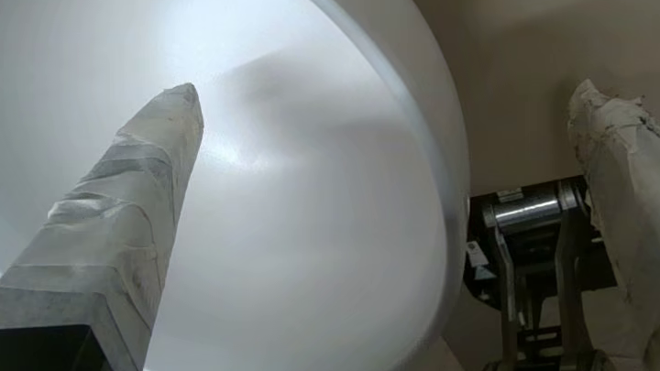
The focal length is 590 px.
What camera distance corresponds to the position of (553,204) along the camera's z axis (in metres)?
1.04

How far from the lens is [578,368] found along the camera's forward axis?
854 millimetres

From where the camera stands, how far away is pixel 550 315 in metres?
1.03

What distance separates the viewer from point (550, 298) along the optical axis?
103.4cm

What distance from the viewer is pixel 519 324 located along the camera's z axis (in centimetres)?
96.6
